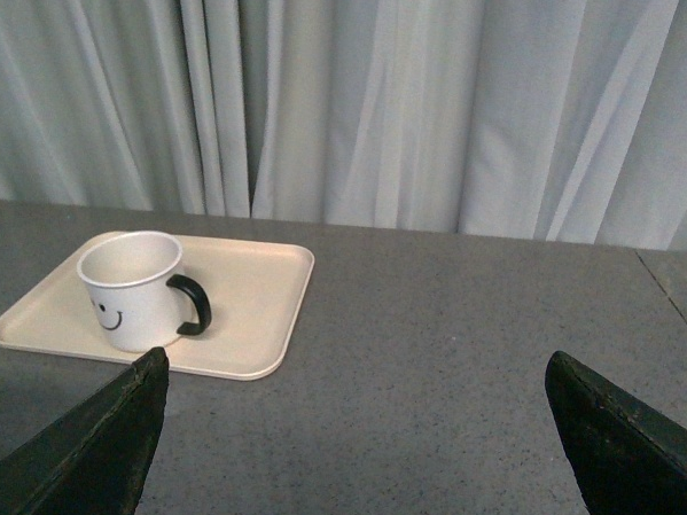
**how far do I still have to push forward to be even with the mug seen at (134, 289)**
I'd say 255 mm.

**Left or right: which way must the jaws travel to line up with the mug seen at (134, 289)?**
From what I can see, left.

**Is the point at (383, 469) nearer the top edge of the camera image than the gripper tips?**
No.

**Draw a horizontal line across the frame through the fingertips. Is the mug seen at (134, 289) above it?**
Yes.

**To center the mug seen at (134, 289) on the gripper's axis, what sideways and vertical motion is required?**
Move 171 mm to the left and 151 mm down.

